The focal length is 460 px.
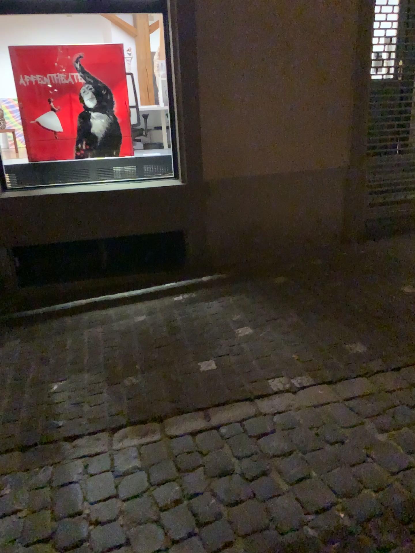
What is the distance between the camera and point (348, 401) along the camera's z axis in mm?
2299

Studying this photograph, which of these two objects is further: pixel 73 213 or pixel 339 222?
pixel 339 222

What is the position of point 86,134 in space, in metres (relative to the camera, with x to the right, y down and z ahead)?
(-1.03, -1.17, 3.93)

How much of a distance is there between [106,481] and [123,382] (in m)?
0.73

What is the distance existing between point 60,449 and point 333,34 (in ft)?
12.1

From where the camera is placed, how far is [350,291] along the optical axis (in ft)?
11.3

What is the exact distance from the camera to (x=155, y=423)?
2.29 m

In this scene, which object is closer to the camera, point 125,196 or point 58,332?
point 58,332

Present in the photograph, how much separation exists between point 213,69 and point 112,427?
9.20 ft

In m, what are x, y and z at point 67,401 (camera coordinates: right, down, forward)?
(-0.77, 0.72, 2.52)

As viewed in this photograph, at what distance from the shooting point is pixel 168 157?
412cm

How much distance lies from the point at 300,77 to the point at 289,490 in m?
3.24

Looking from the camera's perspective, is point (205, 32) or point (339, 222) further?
point (339, 222)

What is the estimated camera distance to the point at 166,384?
258cm

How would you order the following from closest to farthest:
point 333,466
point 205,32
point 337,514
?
point 337,514, point 333,466, point 205,32

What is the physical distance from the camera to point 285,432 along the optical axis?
214cm

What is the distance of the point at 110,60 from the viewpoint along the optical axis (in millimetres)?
3805

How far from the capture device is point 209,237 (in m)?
4.10

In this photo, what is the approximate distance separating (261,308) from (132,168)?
1.77m

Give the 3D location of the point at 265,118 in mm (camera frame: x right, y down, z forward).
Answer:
(500, -1279, 3865)

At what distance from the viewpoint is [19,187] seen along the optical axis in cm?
383

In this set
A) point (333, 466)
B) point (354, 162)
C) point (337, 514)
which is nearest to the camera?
point (337, 514)

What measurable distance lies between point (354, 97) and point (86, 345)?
3.05 m
